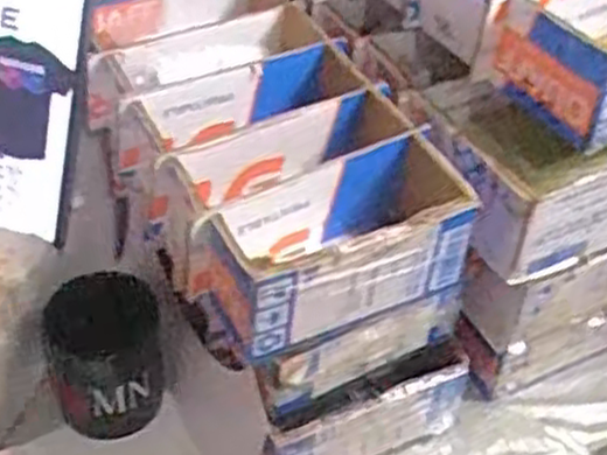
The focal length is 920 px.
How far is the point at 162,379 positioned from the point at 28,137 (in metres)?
0.206

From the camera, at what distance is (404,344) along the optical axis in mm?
643

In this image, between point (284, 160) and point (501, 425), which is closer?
point (284, 160)

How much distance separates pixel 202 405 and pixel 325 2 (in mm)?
349

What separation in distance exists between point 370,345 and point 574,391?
9.13 inches

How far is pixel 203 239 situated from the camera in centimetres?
54.6

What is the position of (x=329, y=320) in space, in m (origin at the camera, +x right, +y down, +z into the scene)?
(0.015, 0.054, 0.551)

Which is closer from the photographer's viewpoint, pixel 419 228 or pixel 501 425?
pixel 419 228

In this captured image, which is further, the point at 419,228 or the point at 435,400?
the point at 435,400

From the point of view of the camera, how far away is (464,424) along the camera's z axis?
718 mm

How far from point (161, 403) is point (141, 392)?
0.030 m

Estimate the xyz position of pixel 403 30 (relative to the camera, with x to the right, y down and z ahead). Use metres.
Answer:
(0.075, -0.149, 0.686)

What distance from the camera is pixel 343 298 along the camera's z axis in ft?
1.771

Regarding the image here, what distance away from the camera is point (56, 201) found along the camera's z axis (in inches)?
27.53

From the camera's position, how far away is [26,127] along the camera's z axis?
0.680 m

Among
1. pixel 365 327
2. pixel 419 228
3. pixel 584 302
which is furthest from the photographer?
pixel 584 302

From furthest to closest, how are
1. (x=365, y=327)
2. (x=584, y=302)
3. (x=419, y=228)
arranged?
(x=584, y=302) → (x=365, y=327) → (x=419, y=228)

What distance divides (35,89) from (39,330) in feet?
0.579

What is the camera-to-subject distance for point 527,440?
0.712m

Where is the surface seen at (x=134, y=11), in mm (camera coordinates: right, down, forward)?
(-133, -171, 706)

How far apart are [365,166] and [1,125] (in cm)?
28.8

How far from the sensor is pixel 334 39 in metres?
0.668

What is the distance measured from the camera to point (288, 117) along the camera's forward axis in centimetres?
59.8
